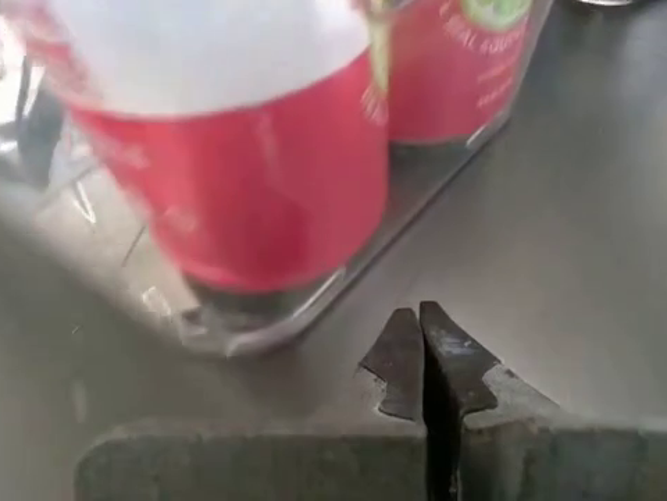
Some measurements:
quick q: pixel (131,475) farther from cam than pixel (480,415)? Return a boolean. False
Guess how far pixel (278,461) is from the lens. ~3.5 cm.
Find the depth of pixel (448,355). ~7.8 cm.
